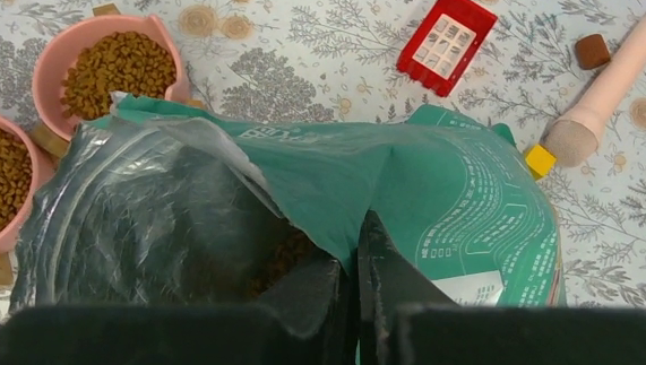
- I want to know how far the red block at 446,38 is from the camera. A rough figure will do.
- 52 cm
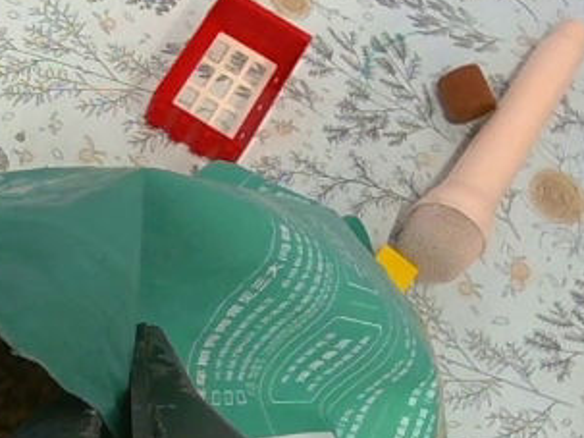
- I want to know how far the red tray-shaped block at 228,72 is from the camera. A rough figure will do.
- 55 cm
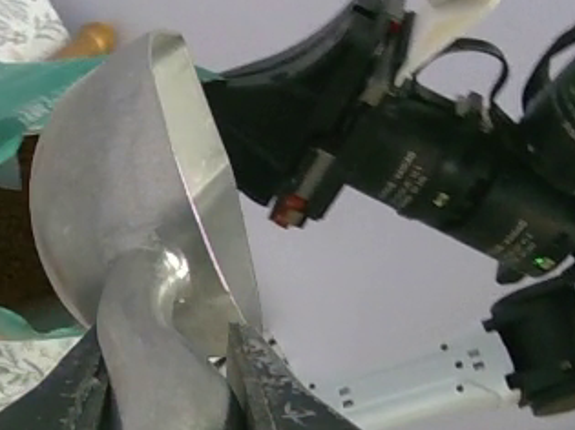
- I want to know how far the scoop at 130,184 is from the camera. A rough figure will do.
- 16 cm
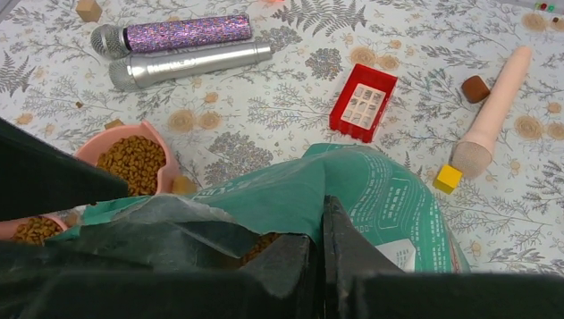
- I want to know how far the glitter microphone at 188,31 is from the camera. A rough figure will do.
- 60 cm
